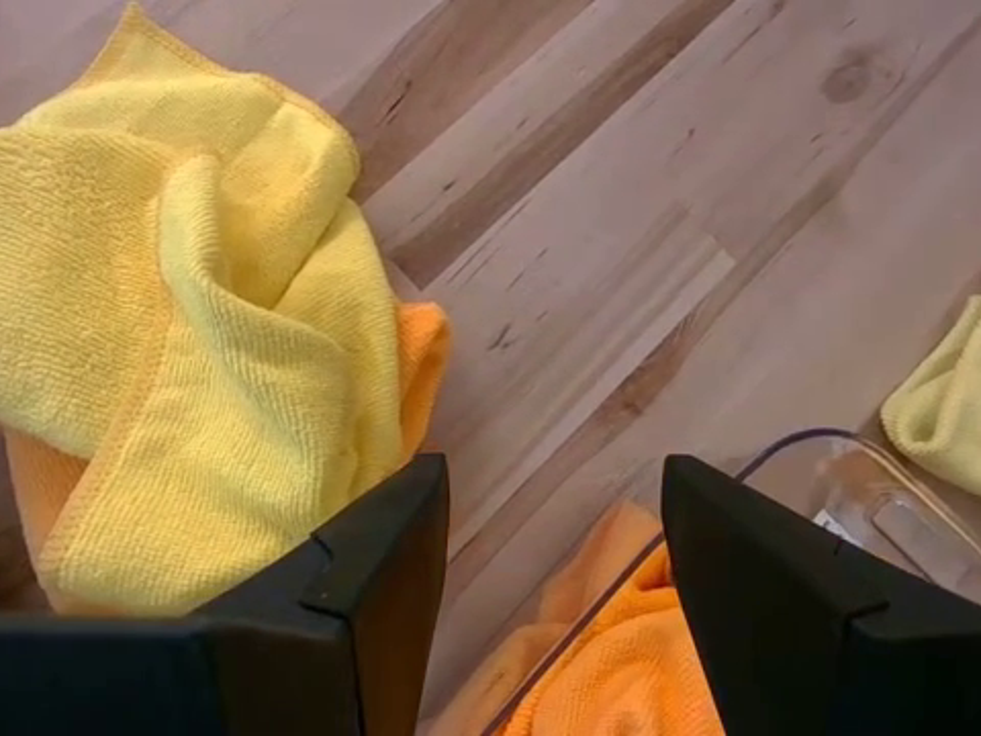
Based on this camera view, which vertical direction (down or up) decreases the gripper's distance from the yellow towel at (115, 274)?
up
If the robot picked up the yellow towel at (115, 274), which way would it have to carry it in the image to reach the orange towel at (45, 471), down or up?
down
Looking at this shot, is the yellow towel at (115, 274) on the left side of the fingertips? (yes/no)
yes
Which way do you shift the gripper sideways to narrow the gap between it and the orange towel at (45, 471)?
left
